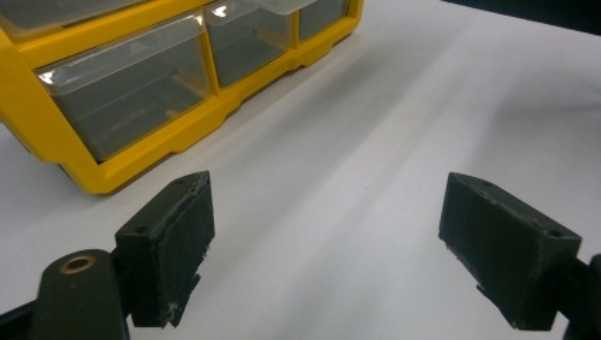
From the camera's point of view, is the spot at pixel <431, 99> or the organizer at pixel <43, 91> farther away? spot at pixel <431, 99>
